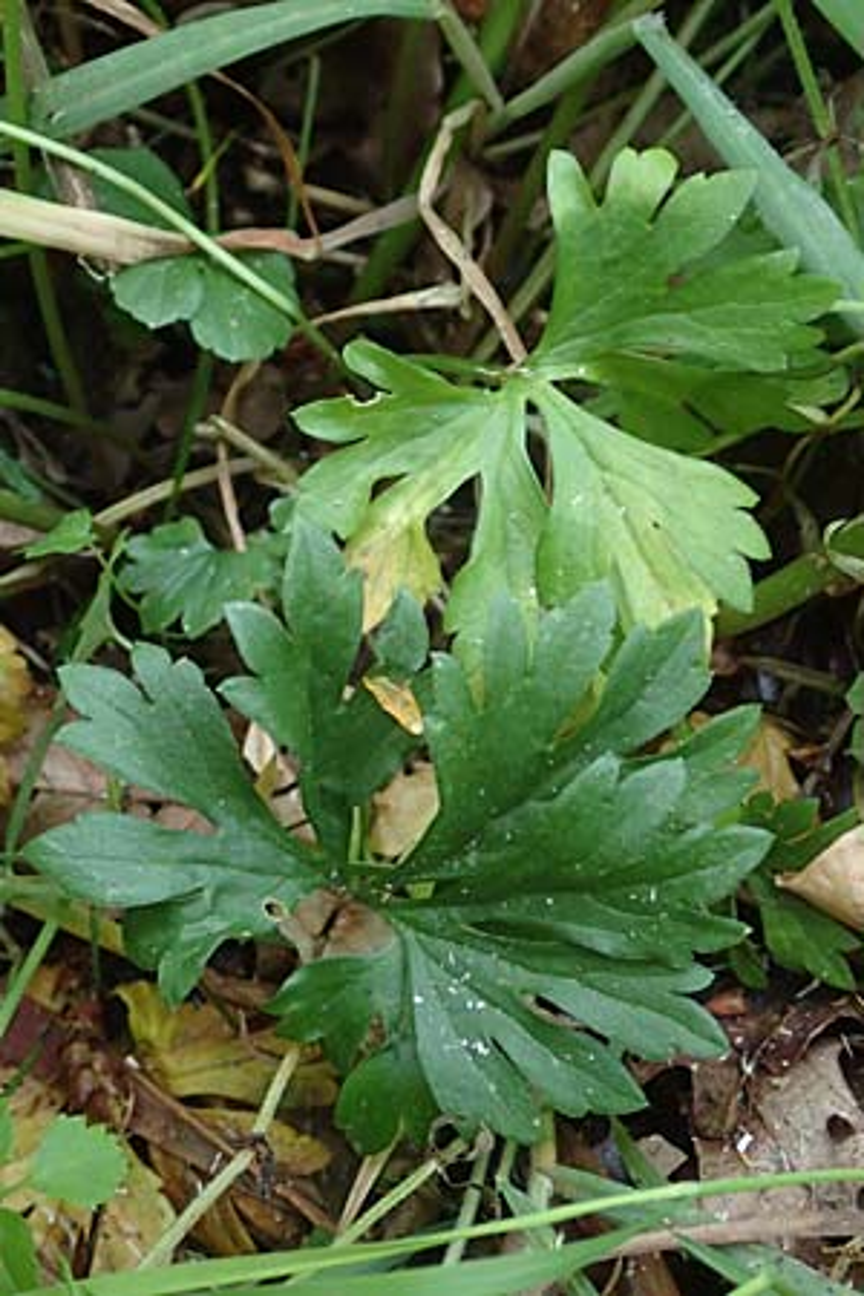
**Estimate the actual length of the plant stem seen at column 226, row 1170.**
around 2.9 cm

**Determine whether the green palmate leaf seen at column 493, row 868 is narrower than 10 cm.**
yes

**What would you say the width of the thin brown stick seen at column 456, row 243 is?**
around 0.2 cm

**Report the longest visible dimension of the small seedling leaf seen at column 211, row 303.**
around 2.3 cm

**How wide does the plant stem seen at column 226, row 1170 measure?**
around 0.2 cm

